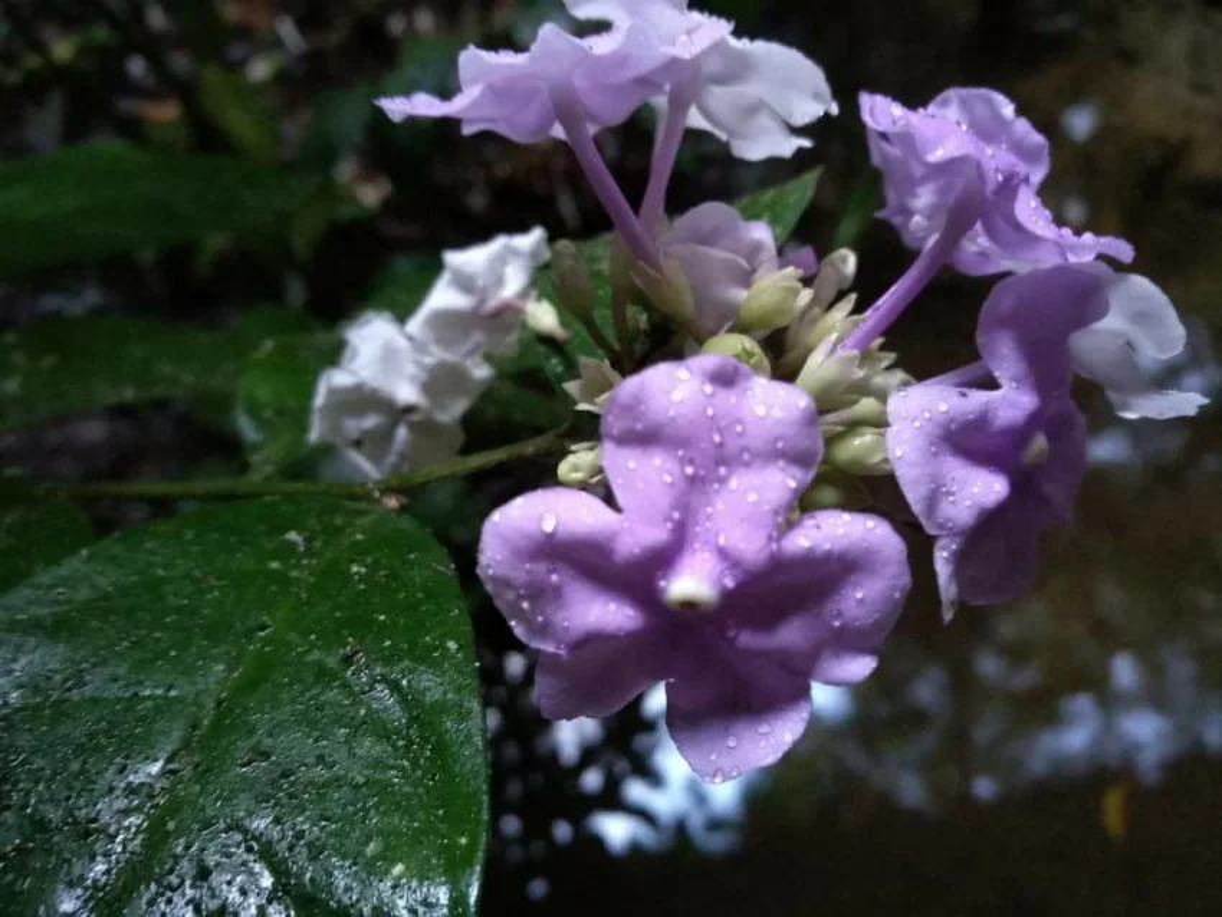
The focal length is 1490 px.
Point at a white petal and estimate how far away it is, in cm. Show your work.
Pixel: (759, 97)
Edges: (700, 91), (835, 105)
Apparent span = sqrt((835 - 700)^2 + (105 - 91)^2) = 136 px
True span: about 1.5 cm
Distance = focal length * true span / apparent span = 1490 * 1.5 / 136 = 16.4 cm
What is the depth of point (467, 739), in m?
0.146
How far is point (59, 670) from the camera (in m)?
0.153
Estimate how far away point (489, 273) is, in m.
0.215
